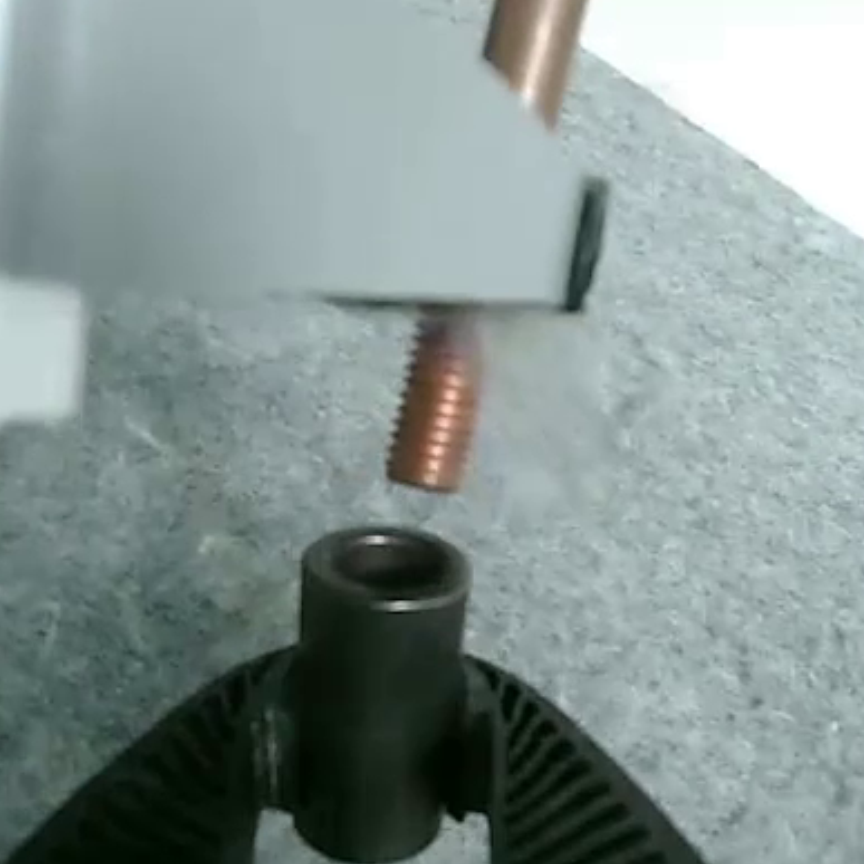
Query: Give me the width of the dark sleeve, please.
Result: roughly 2.1 cm
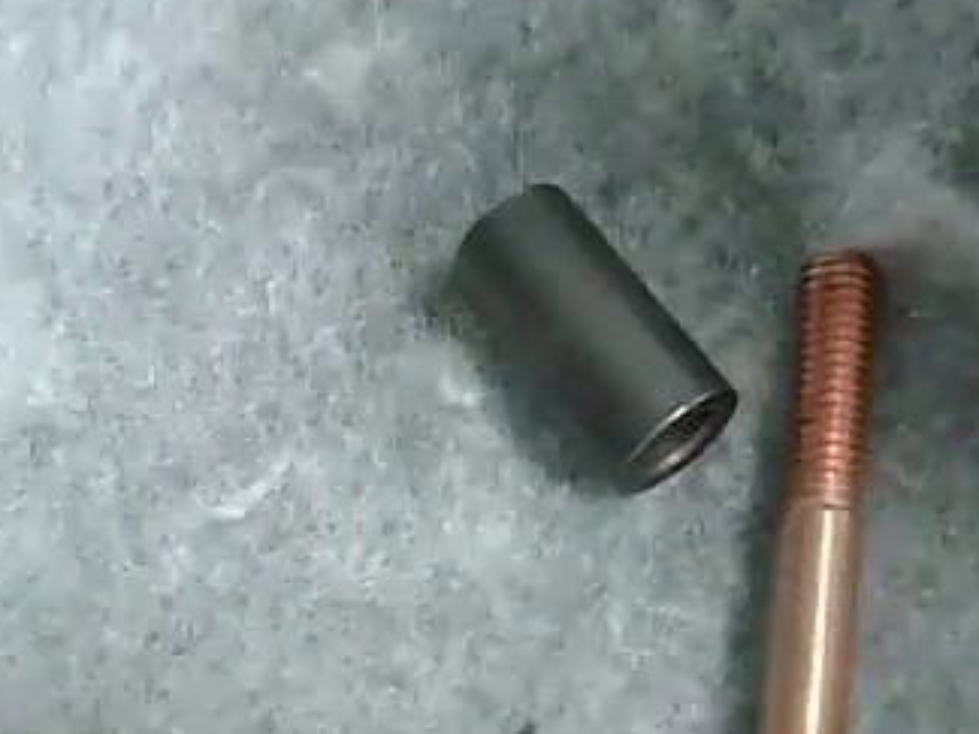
Query: Give me the width of the loose black sleeve, please.
Result: roughly 1.7 cm
